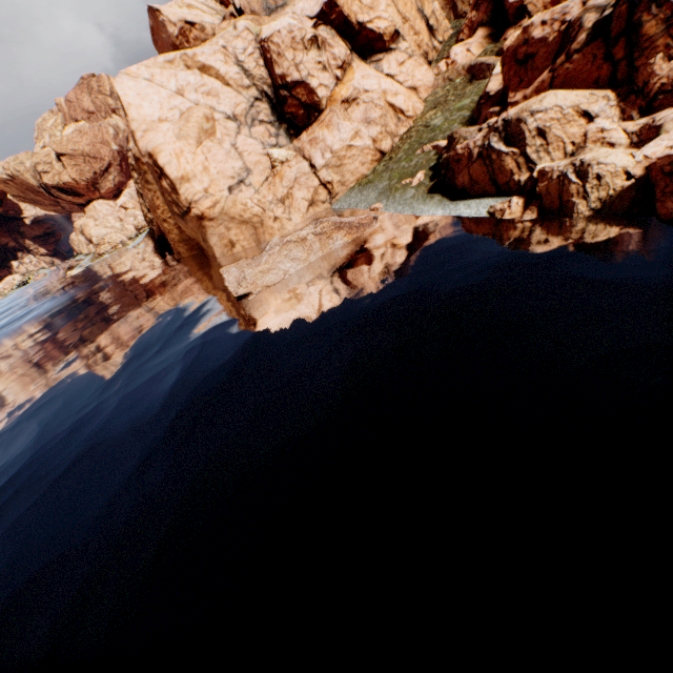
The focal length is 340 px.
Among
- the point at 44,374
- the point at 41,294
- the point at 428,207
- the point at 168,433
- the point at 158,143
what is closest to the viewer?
the point at 168,433

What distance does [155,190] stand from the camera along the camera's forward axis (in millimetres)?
38562

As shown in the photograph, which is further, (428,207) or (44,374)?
(44,374)

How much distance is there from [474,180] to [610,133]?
22.5ft

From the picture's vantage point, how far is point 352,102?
3756 cm

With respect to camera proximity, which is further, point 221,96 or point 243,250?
point 221,96

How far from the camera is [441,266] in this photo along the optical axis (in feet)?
57.6

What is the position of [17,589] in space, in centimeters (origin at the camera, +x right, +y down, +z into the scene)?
(-1040, 824, 1097)

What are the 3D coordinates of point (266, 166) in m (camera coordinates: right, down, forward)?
(-8.62, -20.94, 41.50)

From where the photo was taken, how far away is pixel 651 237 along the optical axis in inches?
524

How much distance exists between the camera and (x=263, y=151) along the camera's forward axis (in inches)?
1641

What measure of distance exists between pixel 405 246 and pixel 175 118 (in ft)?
109

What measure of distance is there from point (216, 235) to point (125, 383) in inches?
821

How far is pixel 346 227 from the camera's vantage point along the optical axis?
26.0m

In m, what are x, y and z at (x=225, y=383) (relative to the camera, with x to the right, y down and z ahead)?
(-5.35, 2.26, 16.23)

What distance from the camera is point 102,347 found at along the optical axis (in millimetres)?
27375

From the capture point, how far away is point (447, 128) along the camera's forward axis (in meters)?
30.7

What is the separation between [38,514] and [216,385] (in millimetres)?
8330

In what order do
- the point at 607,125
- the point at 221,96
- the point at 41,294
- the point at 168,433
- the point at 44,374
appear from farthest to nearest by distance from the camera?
the point at 41,294 > the point at 221,96 > the point at 44,374 > the point at 607,125 > the point at 168,433

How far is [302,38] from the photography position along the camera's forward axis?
38219mm

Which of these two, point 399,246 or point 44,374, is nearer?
point 399,246

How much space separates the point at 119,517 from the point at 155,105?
137 feet

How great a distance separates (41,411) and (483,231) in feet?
96.3
